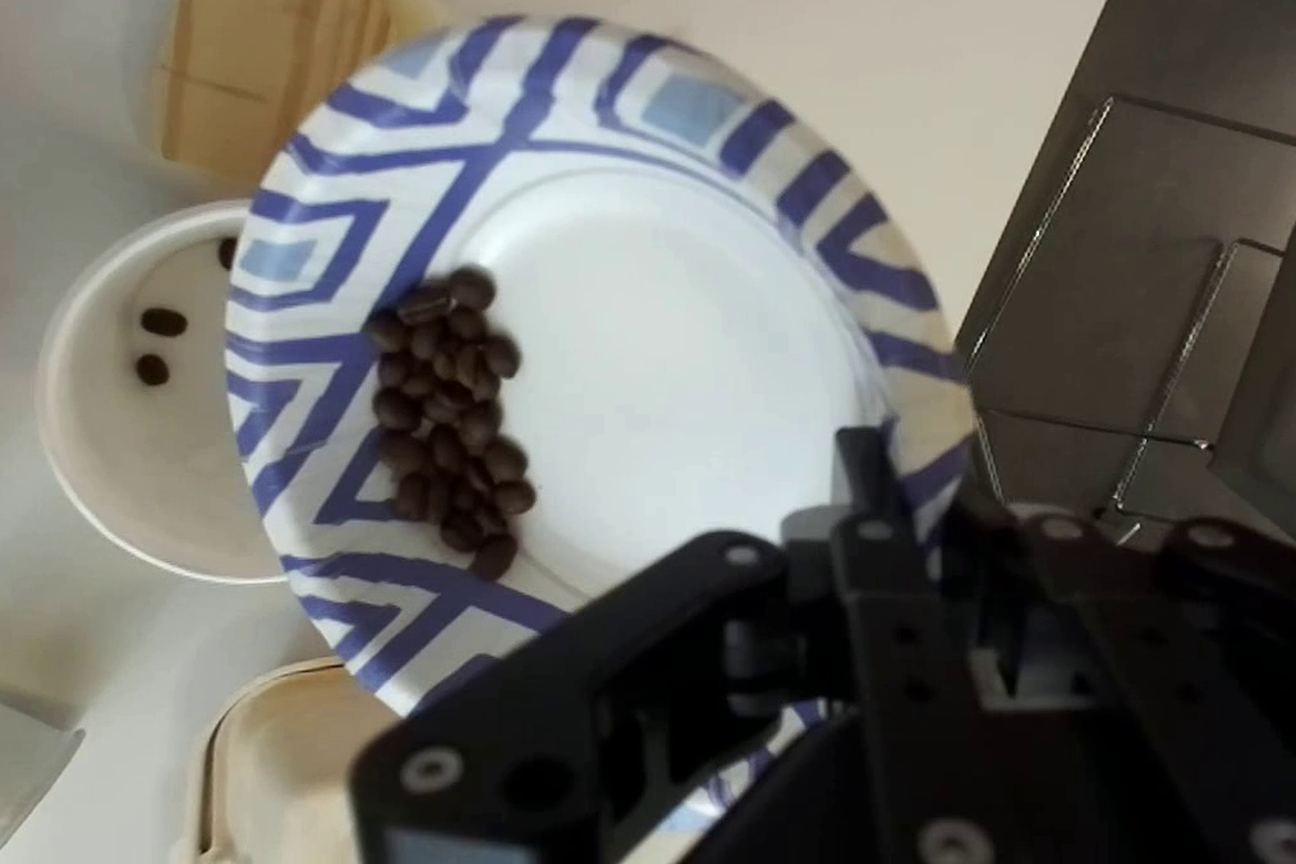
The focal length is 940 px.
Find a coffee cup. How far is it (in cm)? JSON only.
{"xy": [143, 444], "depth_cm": 25.5}
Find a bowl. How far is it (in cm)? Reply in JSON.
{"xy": [669, 366], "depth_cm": 20.3}
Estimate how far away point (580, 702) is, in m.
0.09
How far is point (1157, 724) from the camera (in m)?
0.09
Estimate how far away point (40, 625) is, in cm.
30.4
